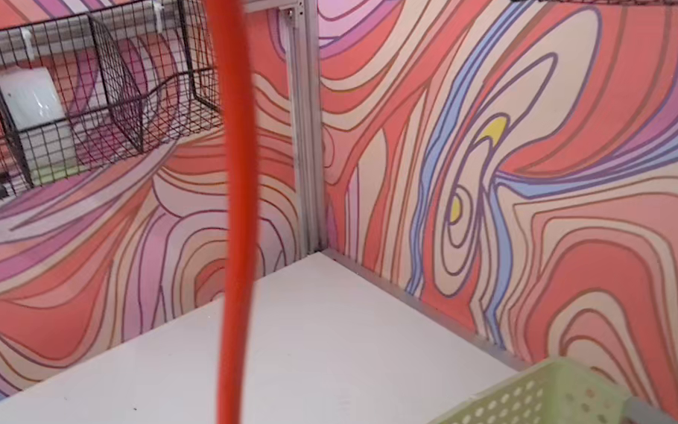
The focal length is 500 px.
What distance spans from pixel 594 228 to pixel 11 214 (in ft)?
2.16

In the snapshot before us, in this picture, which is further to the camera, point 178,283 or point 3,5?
point 178,283

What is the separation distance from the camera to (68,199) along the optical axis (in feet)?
2.02

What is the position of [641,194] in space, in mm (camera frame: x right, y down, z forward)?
(262, -10, 507)

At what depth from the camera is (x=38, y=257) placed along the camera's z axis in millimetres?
607

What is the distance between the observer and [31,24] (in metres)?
0.51

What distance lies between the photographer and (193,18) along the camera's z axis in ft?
2.08

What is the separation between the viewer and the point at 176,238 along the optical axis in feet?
2.41

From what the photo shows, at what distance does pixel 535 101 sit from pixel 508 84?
0.03 m

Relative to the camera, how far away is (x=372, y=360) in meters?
0.61

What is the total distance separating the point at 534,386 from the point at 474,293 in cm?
19.8

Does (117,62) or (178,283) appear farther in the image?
(178,283)

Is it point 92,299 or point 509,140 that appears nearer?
point 509,140

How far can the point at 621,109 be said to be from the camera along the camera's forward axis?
50.5 cm

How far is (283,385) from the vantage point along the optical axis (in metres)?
0.58

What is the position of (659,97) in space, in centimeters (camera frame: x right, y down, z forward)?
(25.8, -8.4, 48.2)

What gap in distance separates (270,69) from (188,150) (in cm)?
16.8

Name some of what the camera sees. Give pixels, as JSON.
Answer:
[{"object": "orange cable", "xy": [239, 289]}, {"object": "wire basket", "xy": [28, 80]}]
